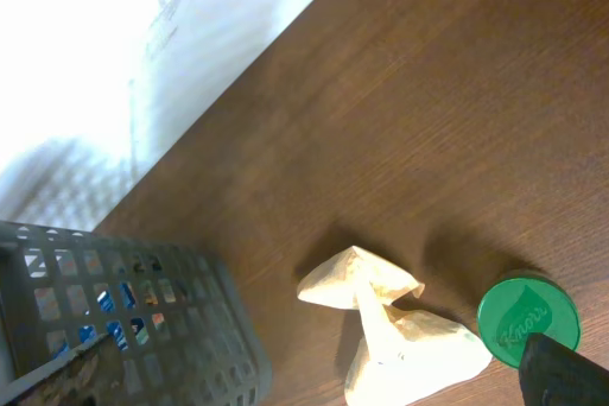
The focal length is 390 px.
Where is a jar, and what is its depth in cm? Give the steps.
Pixel: (528, 319)
Endpoints: (479, 333), (574, 303)
Span in the image = sqrt((574 - 479)^2 + (333 - 303)^2) = 100 px
Real span: about 6.6 cm
Depth = focal length * real span / span in the image = 390 * 6.6 / 100 = 25.7 cm
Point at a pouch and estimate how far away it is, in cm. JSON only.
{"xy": [394, 344], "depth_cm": 33.1}
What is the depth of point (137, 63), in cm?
42.7
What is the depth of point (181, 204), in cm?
55.9
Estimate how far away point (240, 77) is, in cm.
51.8
